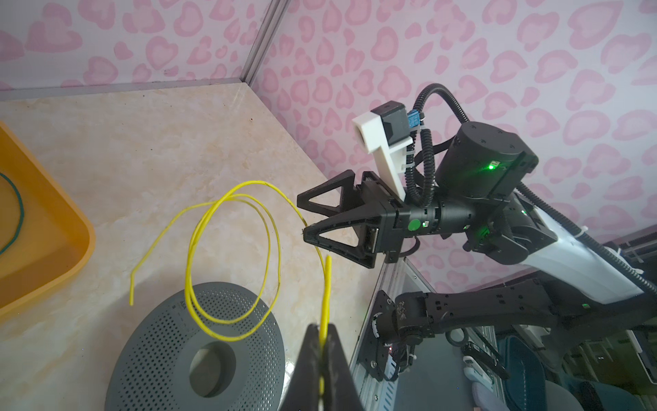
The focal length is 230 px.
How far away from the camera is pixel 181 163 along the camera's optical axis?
1.549 feet

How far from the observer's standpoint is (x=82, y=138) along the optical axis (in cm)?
38.5

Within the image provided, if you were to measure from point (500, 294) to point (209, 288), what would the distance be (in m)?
0.51

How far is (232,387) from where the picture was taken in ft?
0.94

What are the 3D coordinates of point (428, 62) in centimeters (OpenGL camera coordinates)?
(27.2, 33.5, -57.6)

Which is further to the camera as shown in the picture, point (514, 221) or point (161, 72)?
point (161, 72)

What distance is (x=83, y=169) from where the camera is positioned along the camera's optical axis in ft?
1.19

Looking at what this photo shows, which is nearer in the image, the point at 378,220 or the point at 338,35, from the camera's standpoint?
the point at 378,220

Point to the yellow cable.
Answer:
(325, 284)

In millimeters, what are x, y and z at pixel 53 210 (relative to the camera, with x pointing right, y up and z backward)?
(-347, -5, -300)

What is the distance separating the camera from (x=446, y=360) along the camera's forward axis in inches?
26.24

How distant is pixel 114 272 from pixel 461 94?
77.3 centimetres

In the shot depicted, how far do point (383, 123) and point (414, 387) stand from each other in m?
0.60

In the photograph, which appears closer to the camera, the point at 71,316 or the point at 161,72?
the point at 71,316

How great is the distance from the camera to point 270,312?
36.3cm

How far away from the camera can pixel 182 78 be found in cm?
61.1

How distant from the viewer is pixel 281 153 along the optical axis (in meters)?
0.69

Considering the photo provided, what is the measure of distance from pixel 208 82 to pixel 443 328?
81.6cm
